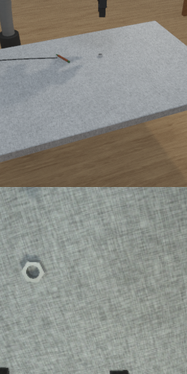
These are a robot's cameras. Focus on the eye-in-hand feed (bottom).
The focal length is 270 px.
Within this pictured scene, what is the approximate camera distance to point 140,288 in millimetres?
272

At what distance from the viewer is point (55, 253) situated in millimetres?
257

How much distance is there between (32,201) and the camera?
0.792ft

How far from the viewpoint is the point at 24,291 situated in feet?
0.88

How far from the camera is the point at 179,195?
245mm
